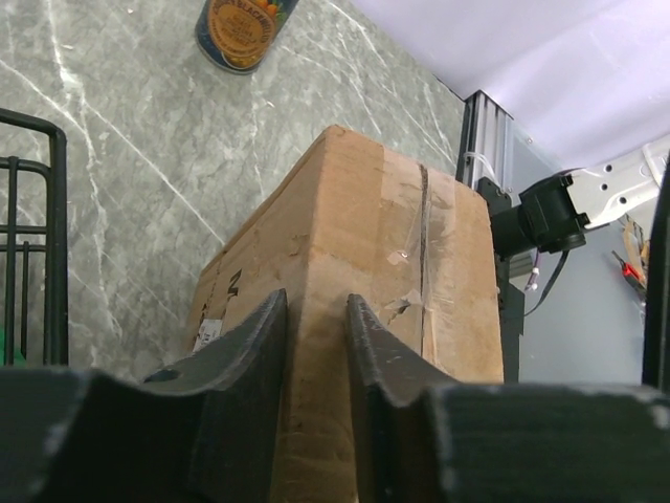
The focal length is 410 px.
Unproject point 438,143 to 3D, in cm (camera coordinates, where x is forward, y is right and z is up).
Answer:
(60.1, 15.3, 16.3)

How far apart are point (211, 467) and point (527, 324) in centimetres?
60.0

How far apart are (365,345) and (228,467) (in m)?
0.039

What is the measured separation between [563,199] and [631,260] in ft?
1.798

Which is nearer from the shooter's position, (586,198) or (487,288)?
(487,288)

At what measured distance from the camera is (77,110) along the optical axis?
0.331 m

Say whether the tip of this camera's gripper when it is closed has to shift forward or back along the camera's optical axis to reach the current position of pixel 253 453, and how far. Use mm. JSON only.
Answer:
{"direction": "back", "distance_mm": 63}

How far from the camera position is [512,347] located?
54.0 cm

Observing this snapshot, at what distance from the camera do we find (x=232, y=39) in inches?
15.24

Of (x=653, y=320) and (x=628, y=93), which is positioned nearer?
(x=653, y=320)

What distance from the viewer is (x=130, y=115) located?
1.160 feet

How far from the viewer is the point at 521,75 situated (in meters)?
0.678

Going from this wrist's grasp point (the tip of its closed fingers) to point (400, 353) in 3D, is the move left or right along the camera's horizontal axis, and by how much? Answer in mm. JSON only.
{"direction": "right", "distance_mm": 21}

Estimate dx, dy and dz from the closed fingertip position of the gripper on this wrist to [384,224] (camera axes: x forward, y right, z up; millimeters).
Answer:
(19, 27, 30)

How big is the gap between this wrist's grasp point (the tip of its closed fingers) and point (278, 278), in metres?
0.024

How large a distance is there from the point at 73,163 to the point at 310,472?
0.309 meters

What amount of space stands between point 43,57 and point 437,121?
48.8cm

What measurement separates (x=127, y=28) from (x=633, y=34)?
2.196 ft

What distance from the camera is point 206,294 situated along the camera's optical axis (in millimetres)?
287

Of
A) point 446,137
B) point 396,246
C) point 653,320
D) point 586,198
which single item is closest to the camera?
point 653,320

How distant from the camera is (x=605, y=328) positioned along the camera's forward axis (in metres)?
0.711

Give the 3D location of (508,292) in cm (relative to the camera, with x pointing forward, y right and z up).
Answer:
(57.5, 24.6, -5.4)

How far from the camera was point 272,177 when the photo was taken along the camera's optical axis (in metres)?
0.416

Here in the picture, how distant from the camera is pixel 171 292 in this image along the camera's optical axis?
1.075 ft

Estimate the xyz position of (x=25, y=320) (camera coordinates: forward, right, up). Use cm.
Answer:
(26.6, -20.2, -4.3)

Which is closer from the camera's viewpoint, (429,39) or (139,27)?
(139,27)

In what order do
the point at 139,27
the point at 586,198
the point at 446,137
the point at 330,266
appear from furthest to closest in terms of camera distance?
1. the point at 446,137
2. the point at 586,198
3. the point at 139,27
4. the point at 330,266
